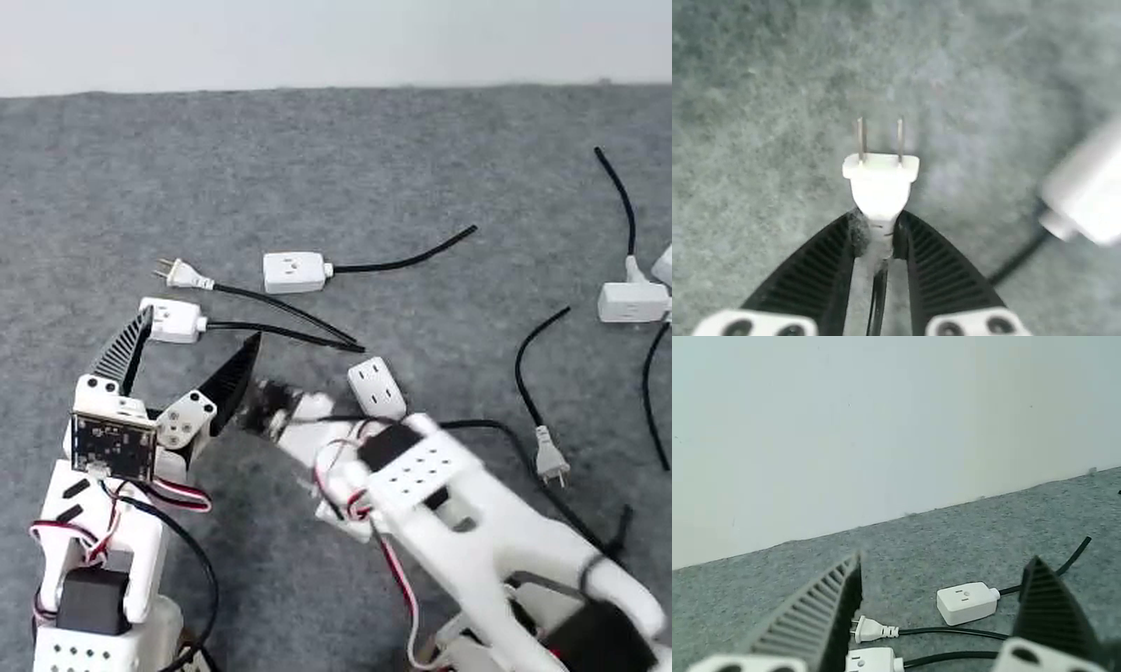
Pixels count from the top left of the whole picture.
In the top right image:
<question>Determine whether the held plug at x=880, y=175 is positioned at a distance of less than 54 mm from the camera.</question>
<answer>no</answer>
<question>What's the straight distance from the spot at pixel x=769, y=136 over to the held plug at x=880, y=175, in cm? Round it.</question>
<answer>about 4 cm</answer>
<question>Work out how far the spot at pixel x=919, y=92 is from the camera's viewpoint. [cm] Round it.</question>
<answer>about 11 cm</answer>
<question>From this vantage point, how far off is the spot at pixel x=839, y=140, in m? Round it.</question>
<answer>about 0.11 m</answer>
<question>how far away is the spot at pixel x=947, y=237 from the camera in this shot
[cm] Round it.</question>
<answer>about 13 cm</answer>
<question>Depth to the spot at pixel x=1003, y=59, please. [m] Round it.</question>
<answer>about 0.11 m</answer>
